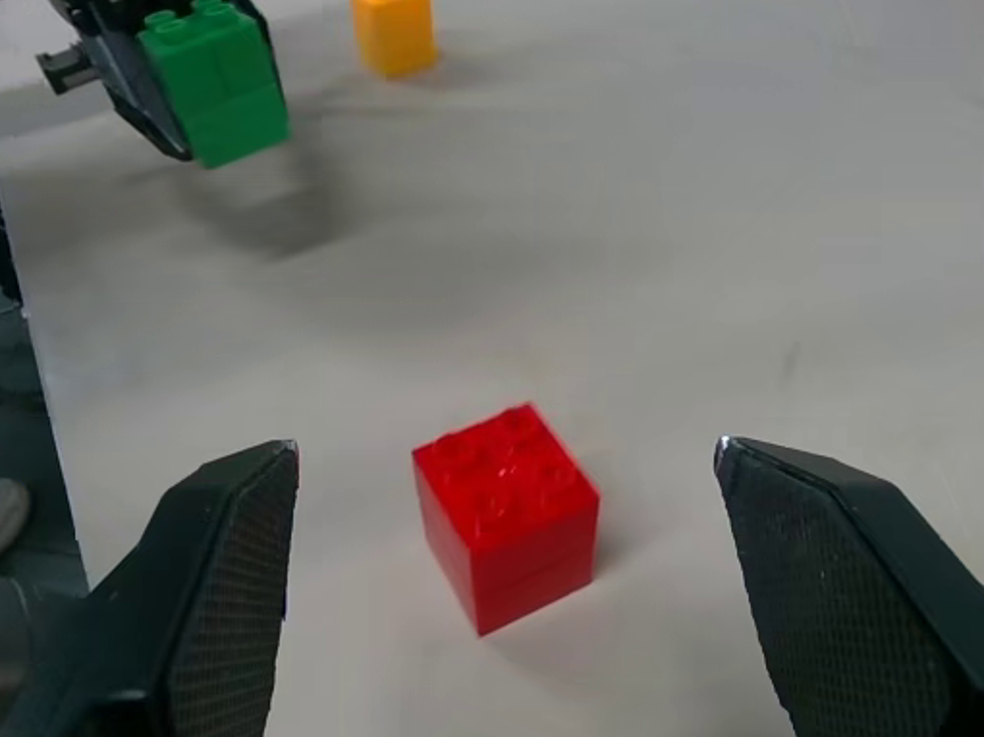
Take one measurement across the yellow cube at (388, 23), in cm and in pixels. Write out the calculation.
Actual size ≈ 4.1 cm
Edge pixels: (353, 28), (434, 18)
Size in the image = √((434 − 353)² + (28 − 18)²) = 82 px
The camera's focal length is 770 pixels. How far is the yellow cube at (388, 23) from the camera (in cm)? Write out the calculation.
Depth = focal length × actual size ÷ size in the image = 770 × 4.1 ÷ 82 = 38.5 cm
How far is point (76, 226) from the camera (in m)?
0.311
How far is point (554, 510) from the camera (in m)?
0.154
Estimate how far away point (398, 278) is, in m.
0.267
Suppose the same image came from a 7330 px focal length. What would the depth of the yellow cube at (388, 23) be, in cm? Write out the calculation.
Depth = focal length × actual size ÷ size in the image = 7330 × 4.1 ÷ 82 = 366.5 cm
